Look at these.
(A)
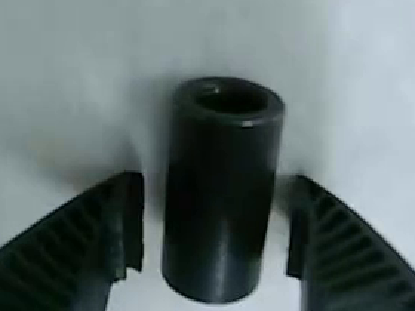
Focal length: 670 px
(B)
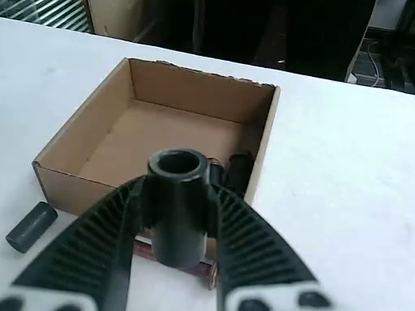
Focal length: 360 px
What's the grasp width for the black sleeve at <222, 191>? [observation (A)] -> Approximately 2.0 cm.
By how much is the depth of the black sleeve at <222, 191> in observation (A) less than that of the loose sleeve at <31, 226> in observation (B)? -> 13.6 cm.
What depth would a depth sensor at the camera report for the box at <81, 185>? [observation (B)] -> Approximately 25.8 cm.
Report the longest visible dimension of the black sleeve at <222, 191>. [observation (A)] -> Approximately 4.4 cm.
